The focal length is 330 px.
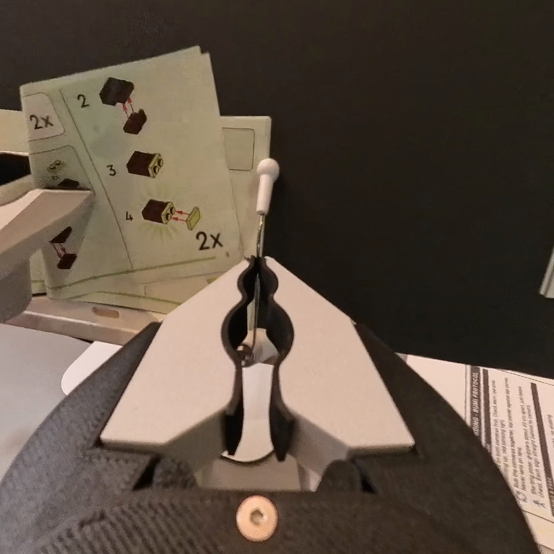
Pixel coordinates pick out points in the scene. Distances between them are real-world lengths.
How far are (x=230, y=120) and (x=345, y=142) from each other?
0.175 ft

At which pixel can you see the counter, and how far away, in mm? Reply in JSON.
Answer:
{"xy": [5, 386], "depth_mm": 310}

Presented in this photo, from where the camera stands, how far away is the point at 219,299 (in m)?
0.103

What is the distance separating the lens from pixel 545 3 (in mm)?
124

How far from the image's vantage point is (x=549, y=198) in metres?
0.137

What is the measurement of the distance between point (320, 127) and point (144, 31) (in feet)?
0.310

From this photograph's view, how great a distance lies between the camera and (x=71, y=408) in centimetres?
6.7

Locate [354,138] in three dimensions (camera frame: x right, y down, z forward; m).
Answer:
(0.032, -0.059, 0.146)

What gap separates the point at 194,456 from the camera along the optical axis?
0.066 metres

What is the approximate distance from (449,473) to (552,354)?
12.4 centimetres

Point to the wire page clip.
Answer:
(266, 184)

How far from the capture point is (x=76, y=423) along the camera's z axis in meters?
0.064

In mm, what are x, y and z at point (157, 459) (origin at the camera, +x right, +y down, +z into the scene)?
(-23, 34, 60)

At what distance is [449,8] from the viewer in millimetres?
130

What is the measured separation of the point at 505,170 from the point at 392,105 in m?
0.051

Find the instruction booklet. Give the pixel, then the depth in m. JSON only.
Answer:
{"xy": [159, 171], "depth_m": 0.164}

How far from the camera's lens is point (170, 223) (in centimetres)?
16.9
